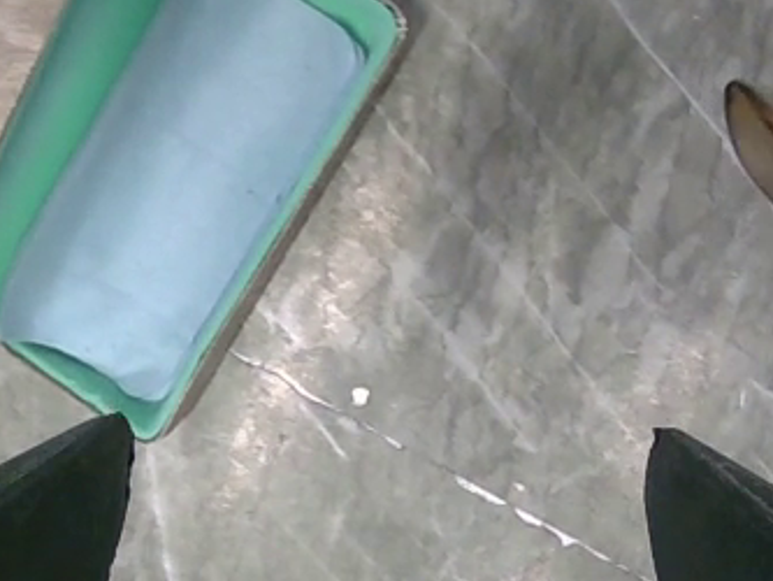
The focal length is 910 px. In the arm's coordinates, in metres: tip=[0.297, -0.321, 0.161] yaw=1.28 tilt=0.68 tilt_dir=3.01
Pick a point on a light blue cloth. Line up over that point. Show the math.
Light blue cloth: at (221, 110)
Spot straight below the gripper: (465, 293)
Gap right in the image ≈ -0.074 m
Gap up in the image ≈ 0.057 m
Image right, in the arm's axes = (cos(yaw), sin(yaw)) = (cos(1.28), sin(1.28)) = (0.287, 0.958)
Image up, in the arm's axes = (-sin(yaw), cos(yaw)) = (-0.958, 0.287)
Move = gap right × image right + gap up × image up = -0.074 × (0.287, 0.958) + 0.057 × (-0.958, 0.287) = (-0.076, -0.055) m
Target = tip + move = (0.297, -0.321) + (-0.076, -0.055) = (0.221, -0.376) m
Distance to move = √((-0.076)² + (-0.055)²) = 0.094 m
Lined up to begin with (within 0.02 m)? 0.094 ≥ 0.02, so no
